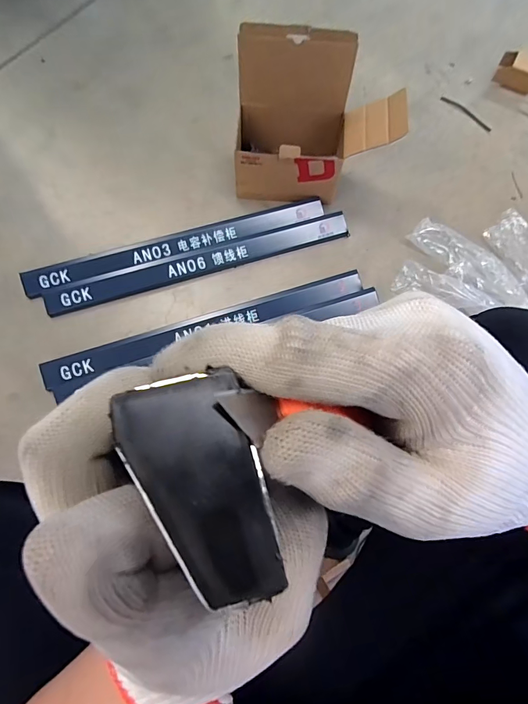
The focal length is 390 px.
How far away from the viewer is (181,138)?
3.991 feet

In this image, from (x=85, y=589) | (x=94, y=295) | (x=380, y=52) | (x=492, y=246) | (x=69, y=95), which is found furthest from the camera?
(x=380, y=52)

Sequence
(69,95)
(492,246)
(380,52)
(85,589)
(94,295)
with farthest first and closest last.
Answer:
1. (380,52)
2. (69,95)
3. (492,246)
4. (94,295)
5. (85,589)

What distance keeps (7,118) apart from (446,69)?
1469 mm

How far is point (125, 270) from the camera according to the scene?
1018mm

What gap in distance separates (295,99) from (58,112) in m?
0.79

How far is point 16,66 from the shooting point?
1.34m

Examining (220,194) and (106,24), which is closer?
(220,194)

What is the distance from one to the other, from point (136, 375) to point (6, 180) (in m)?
1.37

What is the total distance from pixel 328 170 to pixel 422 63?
77.9 centimetres

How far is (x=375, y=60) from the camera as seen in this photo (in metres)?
1.43

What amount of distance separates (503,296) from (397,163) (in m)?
0.50

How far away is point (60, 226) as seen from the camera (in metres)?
1.10

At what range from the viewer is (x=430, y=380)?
0.12 metres

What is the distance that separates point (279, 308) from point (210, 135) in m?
0.63

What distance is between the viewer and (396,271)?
1064 mm

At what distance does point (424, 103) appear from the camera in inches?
53.32

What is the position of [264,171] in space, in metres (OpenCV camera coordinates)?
(0.001, -0.471, 1.028)

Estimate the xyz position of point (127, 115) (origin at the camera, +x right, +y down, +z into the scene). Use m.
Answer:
(-0.433, -0.748, 1.248)

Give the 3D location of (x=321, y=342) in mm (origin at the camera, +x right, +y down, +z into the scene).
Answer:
(17, -3, 116)

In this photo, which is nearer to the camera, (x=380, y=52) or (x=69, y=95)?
(x=69, y=95)

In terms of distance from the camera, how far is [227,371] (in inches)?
4.57
